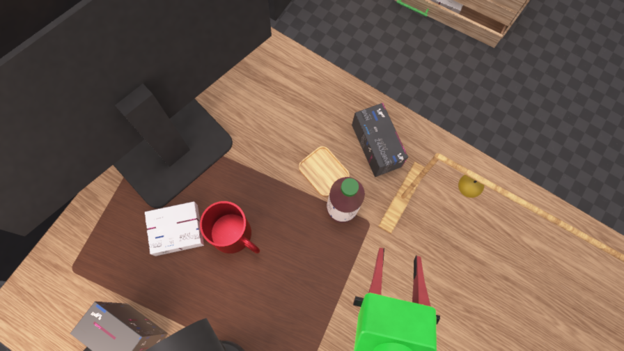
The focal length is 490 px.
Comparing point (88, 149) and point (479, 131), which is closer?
point (88, 149)

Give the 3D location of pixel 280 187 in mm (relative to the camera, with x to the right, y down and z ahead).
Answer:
(-66, 25, 1022)

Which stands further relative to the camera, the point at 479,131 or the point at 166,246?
the point at 479,131

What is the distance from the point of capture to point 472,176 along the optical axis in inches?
29.27

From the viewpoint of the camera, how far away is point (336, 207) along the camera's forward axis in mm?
899

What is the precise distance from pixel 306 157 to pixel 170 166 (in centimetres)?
28.2

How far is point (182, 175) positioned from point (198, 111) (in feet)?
0.480

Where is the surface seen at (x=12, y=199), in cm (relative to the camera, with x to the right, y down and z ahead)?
(-46.0, 3.7, 75.3)

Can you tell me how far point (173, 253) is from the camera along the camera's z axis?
980 mm

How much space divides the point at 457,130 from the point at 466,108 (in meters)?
0.109

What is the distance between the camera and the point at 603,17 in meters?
2.150

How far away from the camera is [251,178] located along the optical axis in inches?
40.38

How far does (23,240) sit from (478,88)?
1720 mm

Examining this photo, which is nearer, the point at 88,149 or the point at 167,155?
the point at 88,149

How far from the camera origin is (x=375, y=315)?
612 millimetres

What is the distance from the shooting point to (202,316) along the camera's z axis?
948 mm

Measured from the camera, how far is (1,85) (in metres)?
0.575

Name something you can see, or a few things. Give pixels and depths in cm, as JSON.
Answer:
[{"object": "monitor", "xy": [108, 79], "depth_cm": 70.9}, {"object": "bottle", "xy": [345, 199], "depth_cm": 86.9}, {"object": "box", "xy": [116, 329], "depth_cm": 78.8}]
